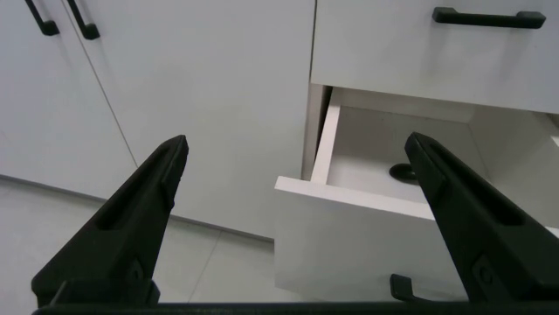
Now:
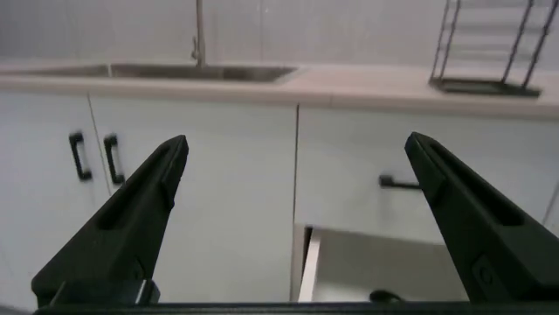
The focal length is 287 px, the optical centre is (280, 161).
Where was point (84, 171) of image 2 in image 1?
[45, 20]
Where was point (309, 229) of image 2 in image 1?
[329, 88]
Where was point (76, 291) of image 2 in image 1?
on the gripper
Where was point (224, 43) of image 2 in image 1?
out of view
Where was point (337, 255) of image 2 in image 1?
[357, 127]
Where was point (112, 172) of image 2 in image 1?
[79, 23]
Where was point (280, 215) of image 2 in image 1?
[293, 71]
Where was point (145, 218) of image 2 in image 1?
on the gripper
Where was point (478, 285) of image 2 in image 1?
on the gripper
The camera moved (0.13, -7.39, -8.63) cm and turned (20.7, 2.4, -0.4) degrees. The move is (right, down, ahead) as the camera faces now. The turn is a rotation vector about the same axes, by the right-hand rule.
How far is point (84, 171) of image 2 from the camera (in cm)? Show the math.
In image 1: (45, 20)
Lens distortion: small
Without the rotation = (45, 20) rotated by (-20.7, -2.4, 0.4) degrees = (50, 130)
Shift in y = 130 - 171 = -41 px
Pixels from centre = 130 - 161 = -31 px
Depth = (focal length · move down - pixels from centre · move ahead) / shift = (287 · (-7.39) - (-31) · (-8.63)) / (-41) = (-2120.93 - 267.53) / (-41) = -2388.46 / (-41) = 58.3 cm
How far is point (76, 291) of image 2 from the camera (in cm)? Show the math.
In image 1: it moves with the camera, so can't triangulate
Estimated depth ≈ 6.3 cm
